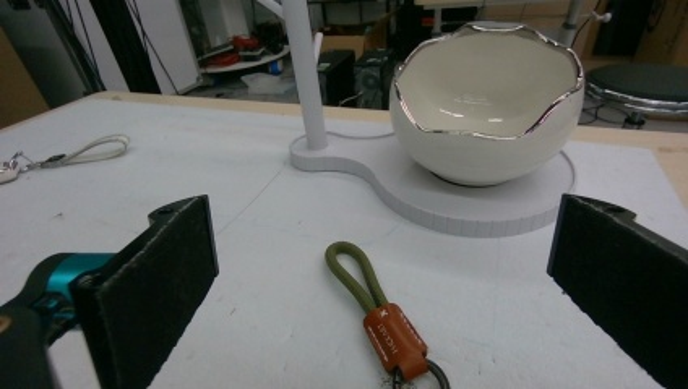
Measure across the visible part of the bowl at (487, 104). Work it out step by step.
Actual span ≈ 12.7 cm
Edge pixels: (487, 21), (487, 185)
Span in pixels = 185 - 21 = 164 px
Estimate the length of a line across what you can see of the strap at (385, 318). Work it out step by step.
Actual span ≈ 2.2 cm
Edge pixels: (365, 331), (400, 310)
Span in pixels = √((400 - 365)² + (331 - 310)²) = 41 px
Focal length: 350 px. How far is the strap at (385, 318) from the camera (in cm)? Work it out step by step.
Distance from the camera = focal length × actual span / span in pixels = 350 × 2.2 / 41 = 18.8 cm
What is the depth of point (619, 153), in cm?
32.4
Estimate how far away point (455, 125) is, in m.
0.312
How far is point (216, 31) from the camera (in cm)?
262.4
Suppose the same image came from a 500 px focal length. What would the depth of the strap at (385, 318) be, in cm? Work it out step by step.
Distance from the camera = focal length × actual span / span in pixels = 500 × 2.2 / 41 = 26.8 cm
